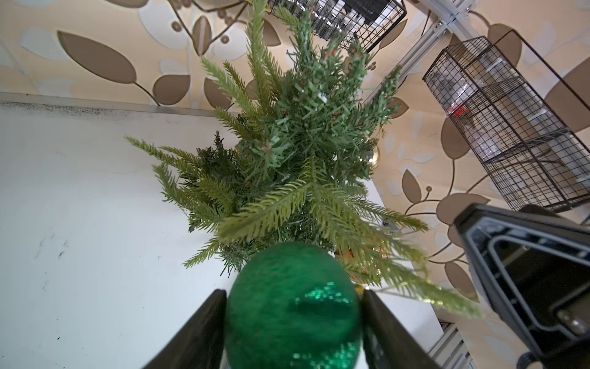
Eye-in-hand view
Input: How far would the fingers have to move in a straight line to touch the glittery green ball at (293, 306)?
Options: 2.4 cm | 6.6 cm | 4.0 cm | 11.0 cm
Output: 2.4 cm
